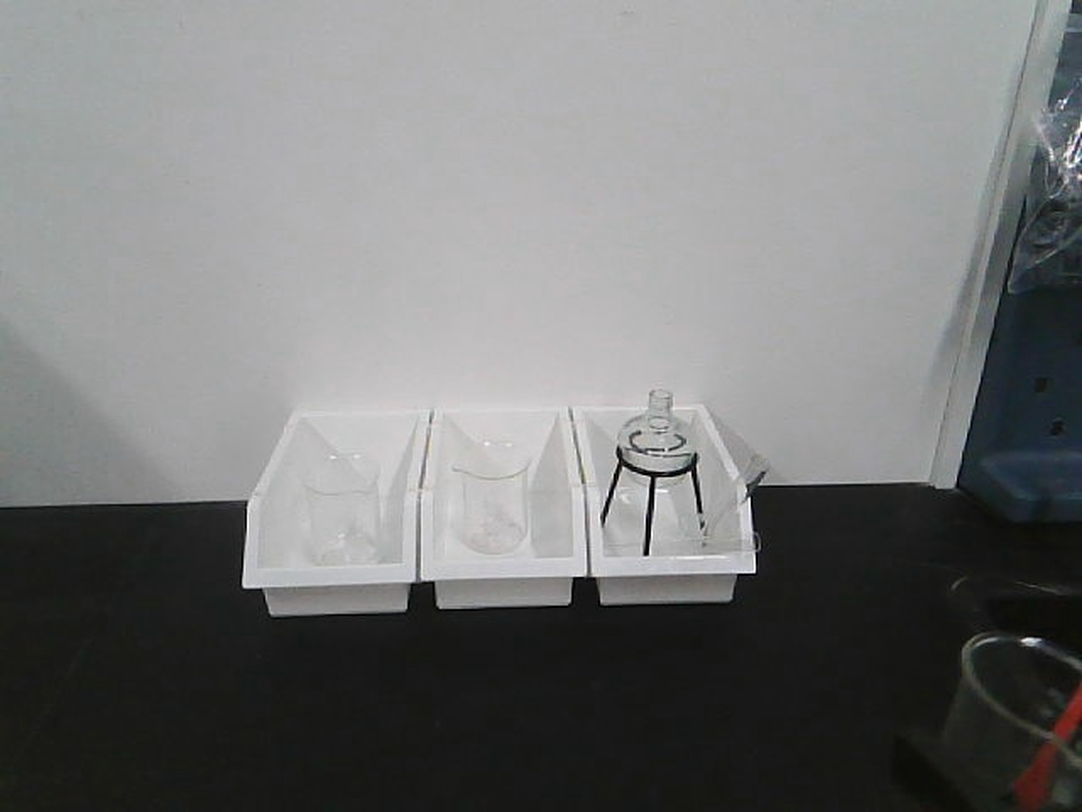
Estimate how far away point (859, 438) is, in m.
1.00
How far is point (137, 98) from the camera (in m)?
0.80
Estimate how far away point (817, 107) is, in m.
0.84
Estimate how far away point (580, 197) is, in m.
0.86
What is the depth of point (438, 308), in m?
0.90
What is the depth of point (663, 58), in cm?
80.9
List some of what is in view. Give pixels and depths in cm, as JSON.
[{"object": "clear plastic bag", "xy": [1038, 263], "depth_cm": 81.7}]
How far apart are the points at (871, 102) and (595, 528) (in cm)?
51.1
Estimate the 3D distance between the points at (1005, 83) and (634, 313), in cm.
43.0
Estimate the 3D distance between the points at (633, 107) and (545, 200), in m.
0.13
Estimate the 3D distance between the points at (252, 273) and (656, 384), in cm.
45.6
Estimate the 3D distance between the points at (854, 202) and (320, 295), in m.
0.58
